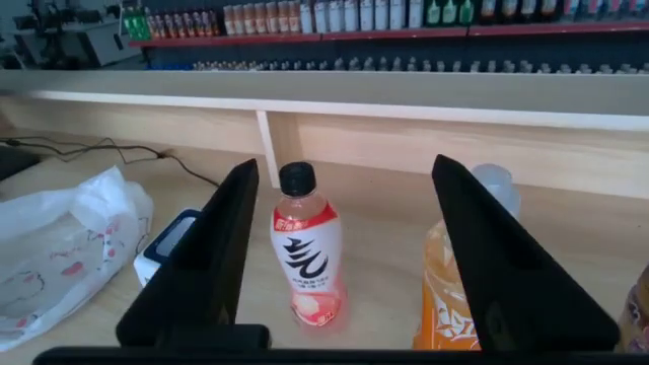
[INFO] width of the black cap seen at (297, 179) in scene: 28 mm
[INFO] nearest pick (the white plastic shopping bag seen at (56, 248), the black cap seen at (297, 179)): The black cap
